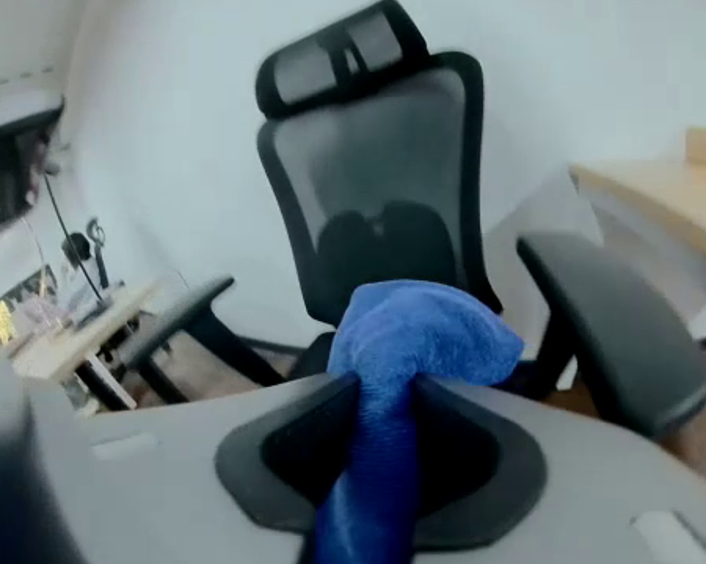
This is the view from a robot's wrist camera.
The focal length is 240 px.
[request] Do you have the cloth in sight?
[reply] Yes.
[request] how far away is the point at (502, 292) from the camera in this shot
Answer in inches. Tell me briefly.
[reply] That's 22.6 inches.
